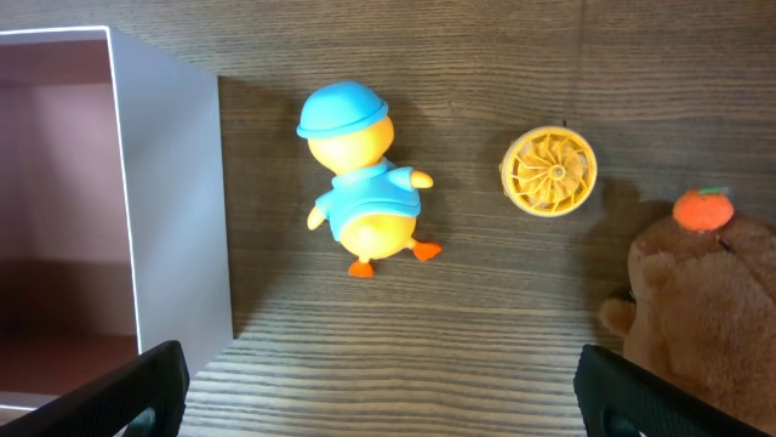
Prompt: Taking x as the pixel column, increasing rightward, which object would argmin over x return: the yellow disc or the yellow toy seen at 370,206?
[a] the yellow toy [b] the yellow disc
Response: [a]

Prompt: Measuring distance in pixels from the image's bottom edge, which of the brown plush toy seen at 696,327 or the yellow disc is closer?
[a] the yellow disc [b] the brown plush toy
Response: [b]

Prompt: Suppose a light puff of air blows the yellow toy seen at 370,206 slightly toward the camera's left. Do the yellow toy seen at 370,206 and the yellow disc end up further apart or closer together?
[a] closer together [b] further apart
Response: [b]

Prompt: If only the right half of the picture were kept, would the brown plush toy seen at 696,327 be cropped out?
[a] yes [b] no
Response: [b]

